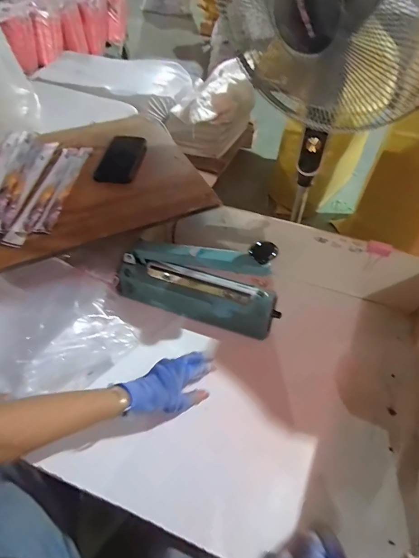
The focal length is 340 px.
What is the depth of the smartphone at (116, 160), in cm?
73.1
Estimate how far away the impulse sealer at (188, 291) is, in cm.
62.3
